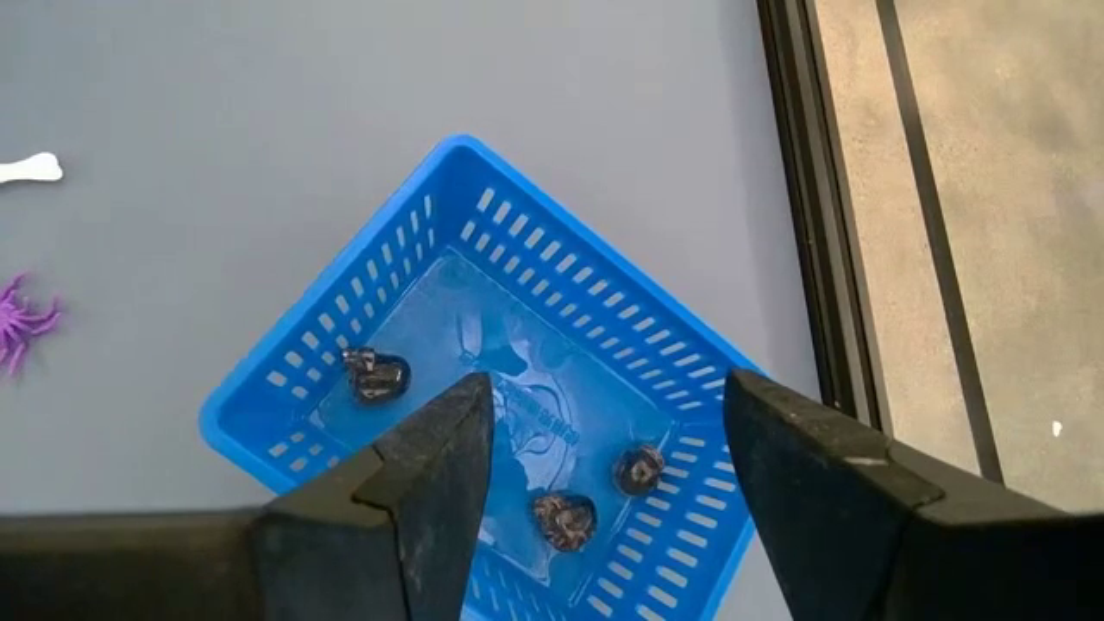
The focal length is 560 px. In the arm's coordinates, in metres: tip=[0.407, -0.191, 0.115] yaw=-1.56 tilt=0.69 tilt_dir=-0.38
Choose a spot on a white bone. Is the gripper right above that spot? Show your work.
White bone: at (37, 169)
Where the gripper would land: (488, 436)
Offset right in the picture ≈ -0.156 m
Offset up in the picture ≈ 0.083 m
Picture right, in the arm's axes = (cos(yaw), sin(yaw)) = (cos(-1.56), sin(-1.56)) = (0.011, -1.000)
Picture up, in the arm's axes = (-sin(yaw), cos(yaw)) = (1.000, 0.011)
Move = offset right * picture right + offset up * picture up = -0.156 * (0.011, -1.000) + 0.083 * (1.000, 0.011) = (0.081, 0.157) m
Target = tip + move = (0.407, -0.191) + (0.081, 0.157) = (0.488, -0.034) m
Length of the move = sqrt(0.081^2 + 0.157^2) = 0.177 m
Lined up (within 0.02 m)? 0.177 >= 0.02, so no
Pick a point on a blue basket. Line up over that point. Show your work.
Blue basket: at (473, 283)
Where the gripper would land: (488, 436)
Offset right in the picture ≈ -0.009 m
Offset up in the picture ≈ 0.059 m
Picture right, in the arm's axes = (cos(yaw), sin(yaw)) = (cos(-1.56), sin(-1.56)) = (0.011, -1.000)
Picture up, in the arm's axes = (-sin(yaw), cos(yaw)) = (1.000, 0.011)
Move = offset right * picture right + offset up * picture up = -0.009 * (0.011, -1.000) + 0.059 * (1.000, 0.011) = (0.059, 0.010) m
Target = tip + move = (0.407, -0.191) + (0.059, 0.010) = (0.466, -0.181) m
Length of the move = sqrt(0.059^2 + 0.010^2) = 0.060 m
Lined up to begin with (within 0.02 m)? 0.060 >= 0.02, so no
